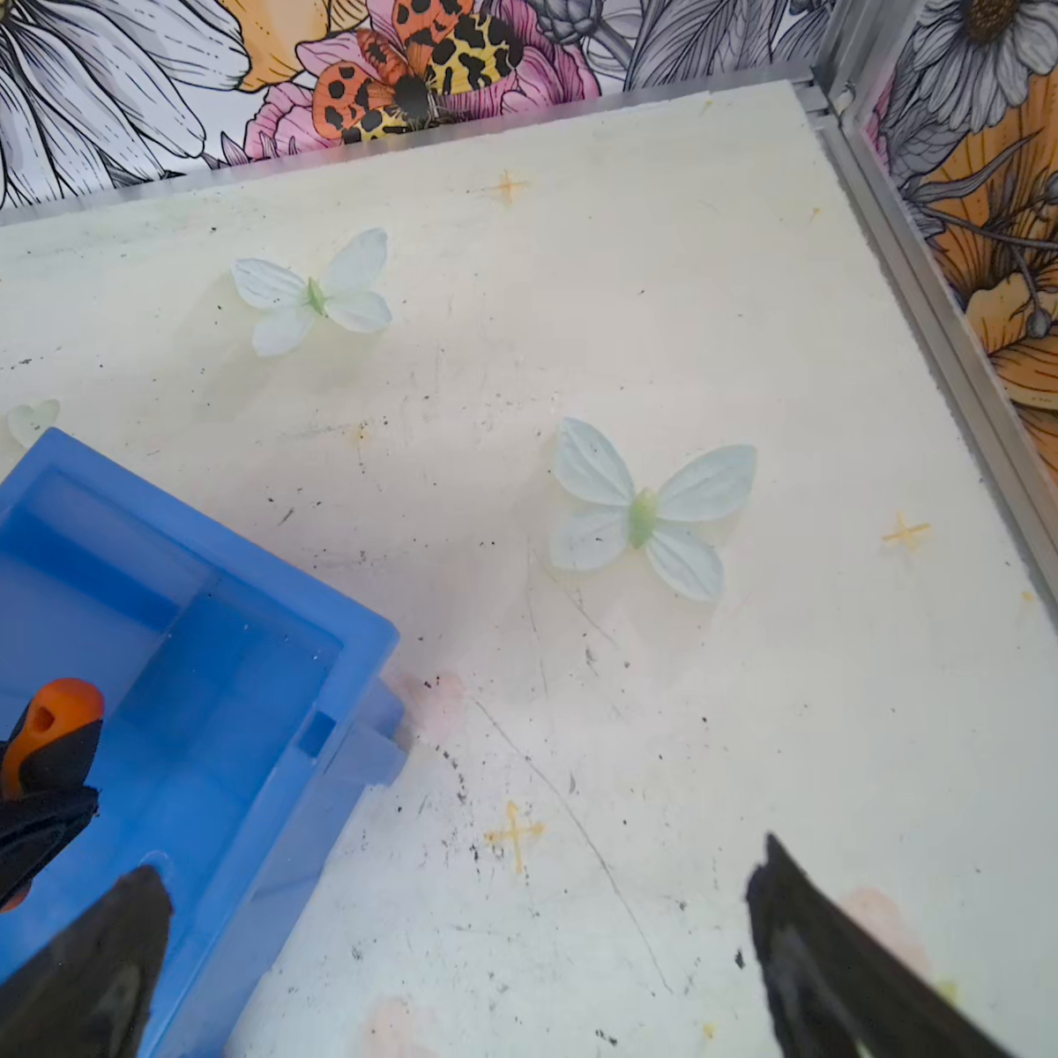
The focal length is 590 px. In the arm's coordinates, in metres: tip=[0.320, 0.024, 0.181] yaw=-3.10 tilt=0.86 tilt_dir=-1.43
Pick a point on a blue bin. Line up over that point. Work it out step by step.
Blue bin: pixel (231, 659)
Going straight down, the gripper lands at: (499, 846)
Gap right in the image ≈ -0.131 m
Gap up in the image ≈ 0.082 m
Image right, in the arm's axes = (cos(yaw), sin(yaw)) = (cos(-3.10), sin(-3.10)) = (-0.999, -0.042)
Image up, in the arm's axes = (-sin(yaw), cos(yaw)) = (0.042, -0.999)
Move = gap right * image right + gap up * image up = -0.131 * (-0.999, -0.042) + 0.082 * (0.042, -0.999) = (0.134, -0.076) m
New position = tip + move = (0.320, 0.024) + (0.134, -0.076) = (0.454, -0.052) m
Distance to move = sqrt(0.134^2 + (-0.076)^2) = 0.154 m
Lined up before the move (within 0.02 m)? 0.154 >= 0.02, so no
